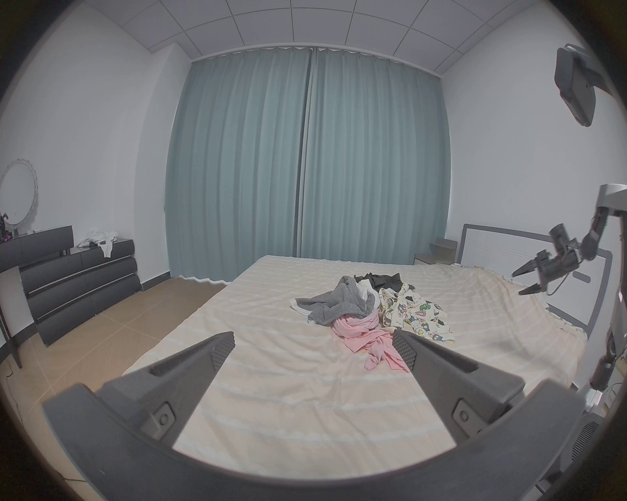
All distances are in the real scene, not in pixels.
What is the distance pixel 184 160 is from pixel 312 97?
1.538 metres

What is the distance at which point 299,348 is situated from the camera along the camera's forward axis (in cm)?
44.4

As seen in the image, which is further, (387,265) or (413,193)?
(413,193)

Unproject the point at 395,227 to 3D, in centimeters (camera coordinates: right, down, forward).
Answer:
(87.2, -23.7, 166.1)

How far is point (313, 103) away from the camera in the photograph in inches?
54.79

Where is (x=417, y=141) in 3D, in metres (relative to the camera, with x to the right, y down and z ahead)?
(1.171, -1.214, 1.495)

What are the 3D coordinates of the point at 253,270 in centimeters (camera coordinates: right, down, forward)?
(-38.5, 13.3, 107.2)

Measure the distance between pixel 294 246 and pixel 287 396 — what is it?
1434 mm

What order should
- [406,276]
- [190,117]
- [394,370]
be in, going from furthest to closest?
[190,117] → [406,276] → [394,370]

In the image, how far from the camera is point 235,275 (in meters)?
1.766

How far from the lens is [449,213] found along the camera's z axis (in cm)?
164.3

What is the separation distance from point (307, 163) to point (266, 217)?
66.2 cm

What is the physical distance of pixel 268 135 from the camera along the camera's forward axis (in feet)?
4.765

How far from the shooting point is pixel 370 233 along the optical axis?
1670 millimetres

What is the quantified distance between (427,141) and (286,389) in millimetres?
2392

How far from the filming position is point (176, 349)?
0.351 metres

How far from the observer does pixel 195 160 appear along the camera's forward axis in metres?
1.482

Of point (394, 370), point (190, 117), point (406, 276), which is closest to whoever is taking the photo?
point (394, 370)

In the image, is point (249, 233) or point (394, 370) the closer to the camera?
point (394, 370)

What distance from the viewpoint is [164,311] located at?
114.9 centimetres

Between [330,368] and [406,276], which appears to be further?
[406,276]

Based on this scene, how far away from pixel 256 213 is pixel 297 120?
3.358 feet

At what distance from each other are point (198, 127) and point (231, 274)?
1.726 metres
